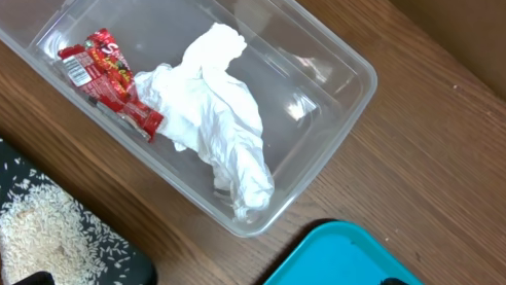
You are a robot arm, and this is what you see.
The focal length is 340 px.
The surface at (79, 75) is 2.8 cm above the table.
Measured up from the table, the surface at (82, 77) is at 2.8 cm.
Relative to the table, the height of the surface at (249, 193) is 8.1 cm.
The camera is 37.1 cm above the table.
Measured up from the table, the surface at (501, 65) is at 3.3 cm.
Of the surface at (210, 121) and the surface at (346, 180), the surface at (210, 121) is higher.
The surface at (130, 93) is 2.7 cm above the table.
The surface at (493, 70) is 2.2 cm above the table.
